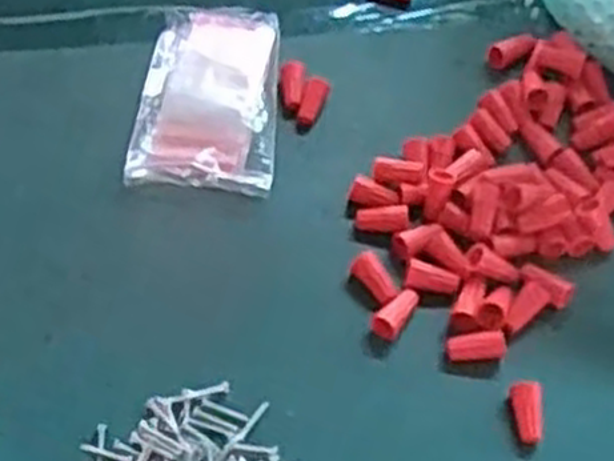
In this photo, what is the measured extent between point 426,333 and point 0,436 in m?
0.179

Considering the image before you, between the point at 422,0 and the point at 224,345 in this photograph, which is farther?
the point at 422,0

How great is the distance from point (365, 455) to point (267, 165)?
0.141 m

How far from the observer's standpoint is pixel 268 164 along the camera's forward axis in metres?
0.473

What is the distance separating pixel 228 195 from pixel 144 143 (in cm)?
4.9

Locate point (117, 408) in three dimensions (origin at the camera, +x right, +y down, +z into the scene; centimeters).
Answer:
(-7.6, 7.1, 41.0)

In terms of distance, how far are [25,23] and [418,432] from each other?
0.289m

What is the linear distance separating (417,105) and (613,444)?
183mm

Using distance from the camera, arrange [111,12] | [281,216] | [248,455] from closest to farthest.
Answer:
[248,455]
[281,216]
[111,12]

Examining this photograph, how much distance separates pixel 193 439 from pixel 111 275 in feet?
0.281

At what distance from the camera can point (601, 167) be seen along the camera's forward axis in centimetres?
47.7

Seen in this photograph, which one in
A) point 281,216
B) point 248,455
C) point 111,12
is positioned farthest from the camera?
point 111,12

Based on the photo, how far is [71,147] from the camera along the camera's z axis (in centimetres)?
48.2

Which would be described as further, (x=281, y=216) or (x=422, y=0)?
(x=422, y=0)

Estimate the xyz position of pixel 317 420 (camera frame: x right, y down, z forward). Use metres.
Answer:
(0.004, 0.075, 0.412)

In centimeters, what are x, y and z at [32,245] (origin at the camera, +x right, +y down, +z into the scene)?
(-12.2, 0.7, 45.3)

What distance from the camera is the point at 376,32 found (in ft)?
1.732

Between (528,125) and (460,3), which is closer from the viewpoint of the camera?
(528,125)

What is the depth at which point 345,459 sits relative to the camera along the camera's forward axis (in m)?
0.404

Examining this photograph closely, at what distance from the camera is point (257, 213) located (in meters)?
0.460

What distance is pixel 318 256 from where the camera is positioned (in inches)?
17.83

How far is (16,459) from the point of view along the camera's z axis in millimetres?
400

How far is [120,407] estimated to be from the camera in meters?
0.411
